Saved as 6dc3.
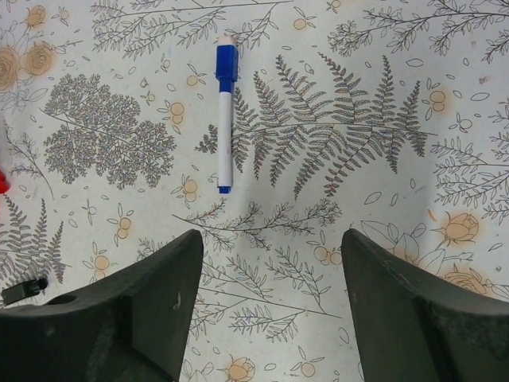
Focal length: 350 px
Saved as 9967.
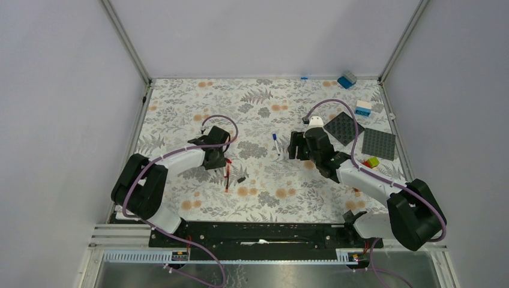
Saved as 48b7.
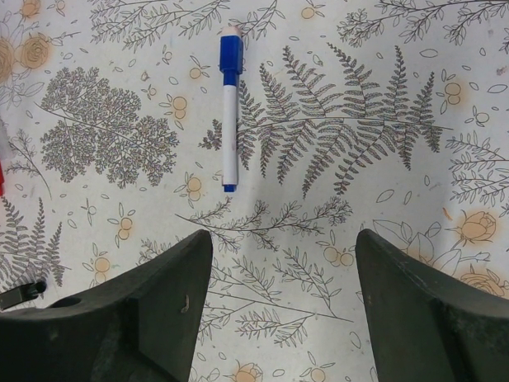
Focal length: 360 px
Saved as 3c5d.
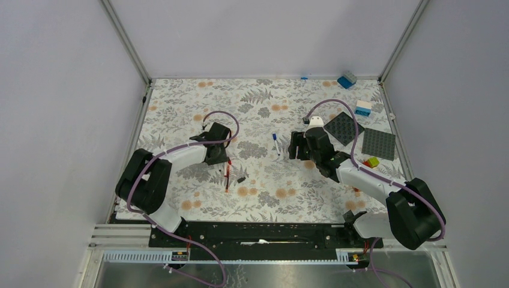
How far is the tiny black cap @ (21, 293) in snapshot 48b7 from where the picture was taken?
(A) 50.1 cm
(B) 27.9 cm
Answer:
B
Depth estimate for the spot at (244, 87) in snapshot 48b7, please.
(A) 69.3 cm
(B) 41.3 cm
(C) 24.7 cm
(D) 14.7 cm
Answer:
C
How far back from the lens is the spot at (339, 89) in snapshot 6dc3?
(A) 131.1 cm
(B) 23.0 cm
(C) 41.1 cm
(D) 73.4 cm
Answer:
B
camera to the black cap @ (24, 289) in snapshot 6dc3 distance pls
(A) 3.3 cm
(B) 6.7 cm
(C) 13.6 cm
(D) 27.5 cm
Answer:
D
